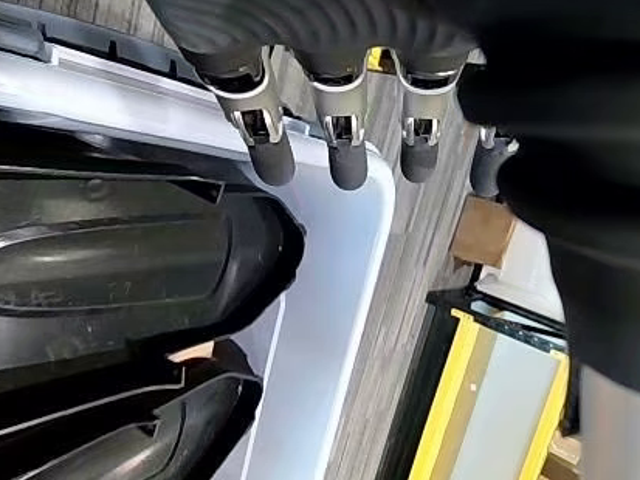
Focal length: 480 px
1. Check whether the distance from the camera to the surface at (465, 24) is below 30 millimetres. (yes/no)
no
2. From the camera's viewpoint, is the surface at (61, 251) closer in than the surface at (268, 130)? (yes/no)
no
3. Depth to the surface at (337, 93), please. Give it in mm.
151
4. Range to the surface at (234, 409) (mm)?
473
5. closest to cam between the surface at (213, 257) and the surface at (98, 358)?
surface at (98, 358)
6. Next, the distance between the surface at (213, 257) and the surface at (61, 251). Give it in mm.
120
